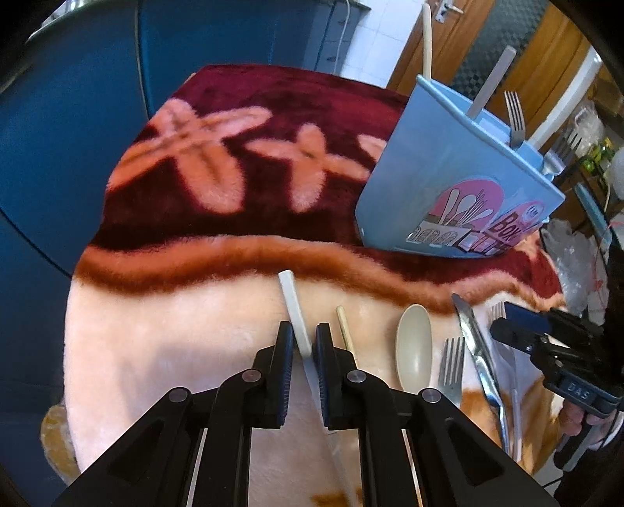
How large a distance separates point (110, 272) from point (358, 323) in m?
0.153

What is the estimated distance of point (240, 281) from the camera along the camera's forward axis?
127 millimetres

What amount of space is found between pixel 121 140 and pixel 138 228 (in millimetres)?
440

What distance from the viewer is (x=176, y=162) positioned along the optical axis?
0.509ft

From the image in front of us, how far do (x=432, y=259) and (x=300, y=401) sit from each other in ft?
0.454

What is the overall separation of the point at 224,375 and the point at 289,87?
0.314 metres

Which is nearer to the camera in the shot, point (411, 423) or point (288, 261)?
point (411, 423)

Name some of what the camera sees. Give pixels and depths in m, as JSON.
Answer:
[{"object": "blanket-covered tabletop", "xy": [164, 332], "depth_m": 0.108}, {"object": "thin wooden chopstick", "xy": [344, 332], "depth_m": 0.127}, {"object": "pale flat chopstick", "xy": [291, 297], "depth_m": 0.128}]

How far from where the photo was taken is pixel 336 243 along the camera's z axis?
153 mm

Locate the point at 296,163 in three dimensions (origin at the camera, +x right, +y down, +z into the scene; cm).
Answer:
(-0.8, -8.2, 17.9)

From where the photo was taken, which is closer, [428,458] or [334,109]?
[428,458]

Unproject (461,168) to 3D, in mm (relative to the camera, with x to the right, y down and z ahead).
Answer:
(76, -49, 94)

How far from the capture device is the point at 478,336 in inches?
5.71

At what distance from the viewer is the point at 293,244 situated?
5.68 inches

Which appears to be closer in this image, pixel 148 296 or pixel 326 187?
pixel 148 296

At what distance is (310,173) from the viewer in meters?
0.178

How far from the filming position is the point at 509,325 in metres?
0.134

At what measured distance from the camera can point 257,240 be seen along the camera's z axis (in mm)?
140
